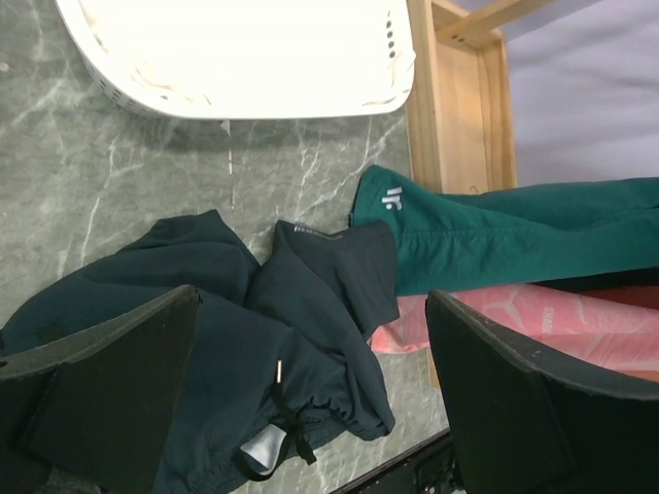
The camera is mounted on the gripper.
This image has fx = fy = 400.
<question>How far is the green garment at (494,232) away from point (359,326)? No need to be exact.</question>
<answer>About 7 in apart.</answer>
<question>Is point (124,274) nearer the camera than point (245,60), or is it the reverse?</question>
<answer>That's point (124,274).</answer>
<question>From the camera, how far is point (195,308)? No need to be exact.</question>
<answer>About 6 in from the camera.</answer>
